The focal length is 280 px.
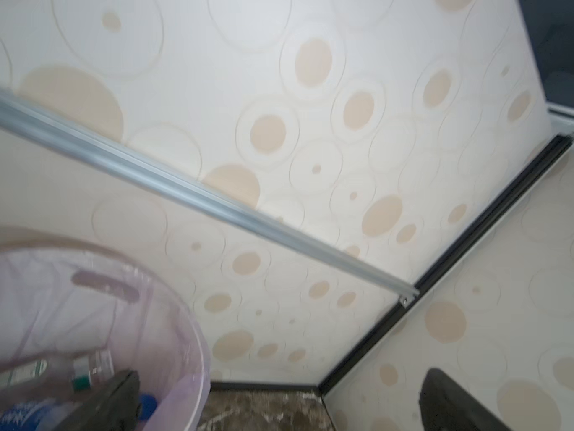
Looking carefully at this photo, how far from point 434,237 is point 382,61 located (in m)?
0.482

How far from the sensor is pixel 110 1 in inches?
11.71

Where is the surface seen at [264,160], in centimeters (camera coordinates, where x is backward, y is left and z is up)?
(-45.8, 3.8, 8.3)

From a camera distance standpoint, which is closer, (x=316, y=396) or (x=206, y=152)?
(x=206, y=152)

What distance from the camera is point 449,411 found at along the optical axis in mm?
79

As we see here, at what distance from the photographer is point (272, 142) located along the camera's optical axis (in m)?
0.447

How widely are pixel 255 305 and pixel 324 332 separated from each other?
0.896 feet

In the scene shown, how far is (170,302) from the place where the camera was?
391mm

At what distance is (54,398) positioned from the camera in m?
0.355

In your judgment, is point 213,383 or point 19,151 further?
point 213,383

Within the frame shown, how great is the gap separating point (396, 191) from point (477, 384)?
48.5 cm

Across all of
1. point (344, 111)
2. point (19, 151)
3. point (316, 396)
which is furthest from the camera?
point (316, 396)

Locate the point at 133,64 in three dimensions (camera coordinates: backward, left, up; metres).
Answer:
(-0.331, 0.181, 0.166)

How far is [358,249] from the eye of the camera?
66.9 cm

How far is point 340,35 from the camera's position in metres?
0.403

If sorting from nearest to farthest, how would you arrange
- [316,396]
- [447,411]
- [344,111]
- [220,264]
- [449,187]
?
[447,411], [344,111], [220,264], [449,187], [316,396]

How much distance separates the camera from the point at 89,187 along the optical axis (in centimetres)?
38.3

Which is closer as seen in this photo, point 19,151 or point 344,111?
point 19,151

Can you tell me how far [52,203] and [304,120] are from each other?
37.6 cm

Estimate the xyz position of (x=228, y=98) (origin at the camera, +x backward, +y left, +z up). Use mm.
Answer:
(-390, 82, 149)

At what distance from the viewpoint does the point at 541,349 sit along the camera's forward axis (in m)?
0.621

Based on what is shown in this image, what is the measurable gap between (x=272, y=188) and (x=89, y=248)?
0.987 feet

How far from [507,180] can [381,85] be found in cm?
51.4
